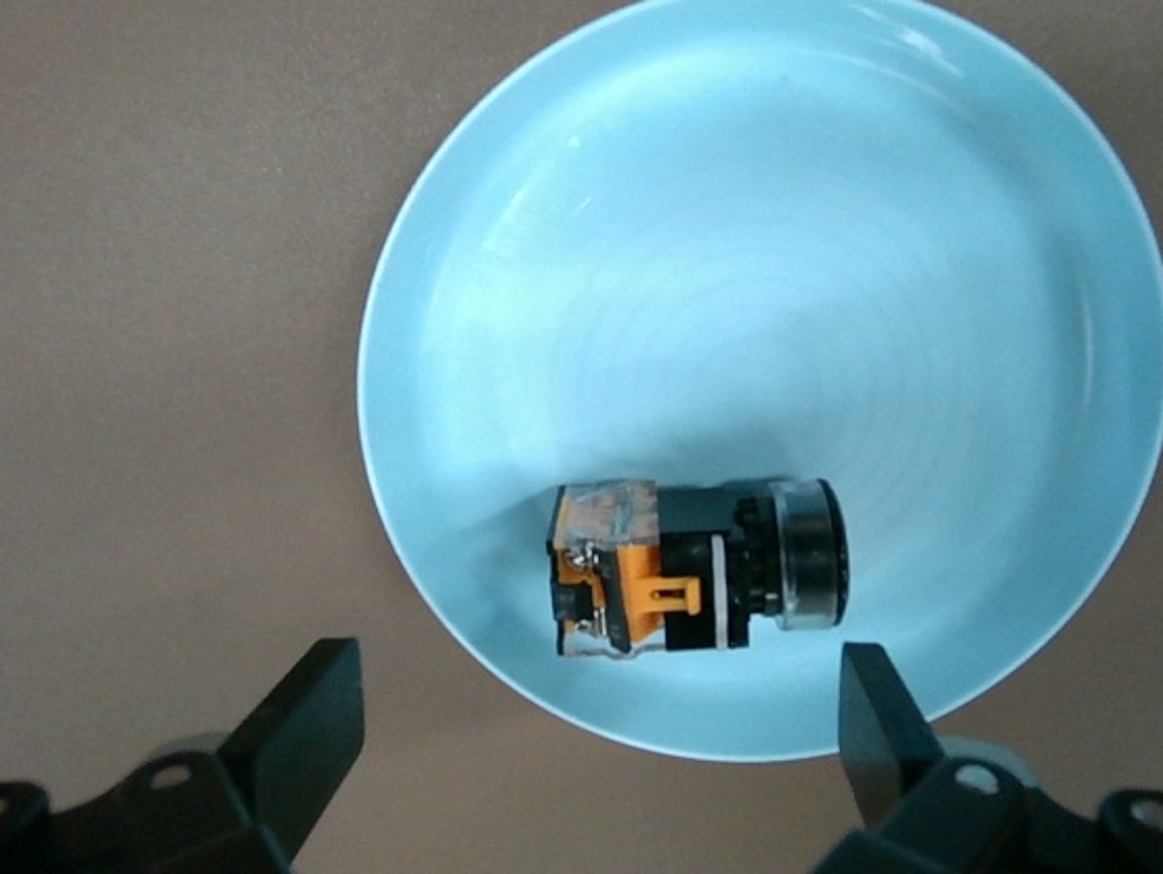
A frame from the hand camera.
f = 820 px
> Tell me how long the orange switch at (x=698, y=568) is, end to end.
6.7cm end to end.
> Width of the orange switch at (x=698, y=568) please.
About 3.6cm, judging by the image.
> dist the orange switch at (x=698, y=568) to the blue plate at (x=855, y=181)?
Looks like 9.6cm.
